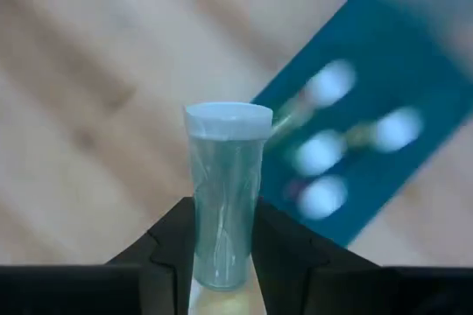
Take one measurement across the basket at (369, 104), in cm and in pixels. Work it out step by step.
Physical span ≈ 12.1 cm
Edge pixels: (292, 60), (413, 174)
Apparent span = √((413 - 292)² + (174 - 60)²) = 166 px
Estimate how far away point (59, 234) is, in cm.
27.5
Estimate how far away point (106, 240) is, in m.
0.275
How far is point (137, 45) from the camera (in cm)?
27.5
